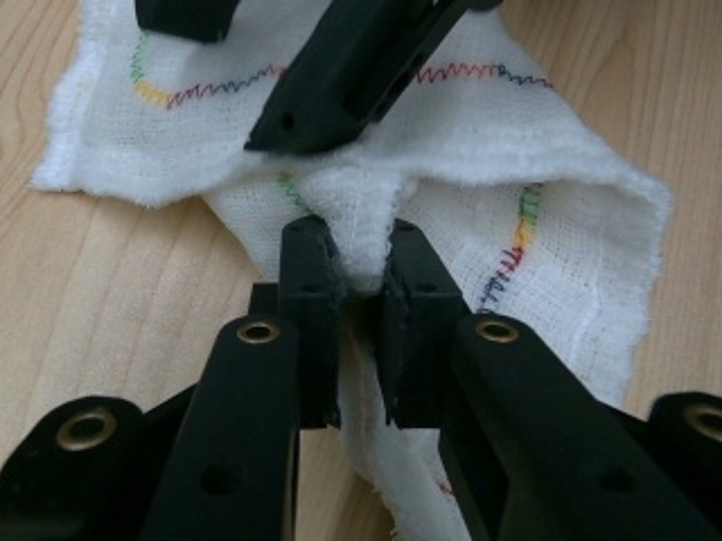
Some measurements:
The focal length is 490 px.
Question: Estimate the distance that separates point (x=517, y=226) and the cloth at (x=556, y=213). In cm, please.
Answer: 0.9 cm

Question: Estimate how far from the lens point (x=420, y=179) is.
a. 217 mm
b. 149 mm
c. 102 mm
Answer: c

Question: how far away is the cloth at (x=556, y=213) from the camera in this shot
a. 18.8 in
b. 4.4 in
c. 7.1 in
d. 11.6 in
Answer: b

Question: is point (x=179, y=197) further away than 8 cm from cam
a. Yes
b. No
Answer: a

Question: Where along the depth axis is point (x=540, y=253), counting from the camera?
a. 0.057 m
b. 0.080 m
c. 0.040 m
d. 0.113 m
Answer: d

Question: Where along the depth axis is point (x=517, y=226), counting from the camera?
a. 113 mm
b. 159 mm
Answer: a

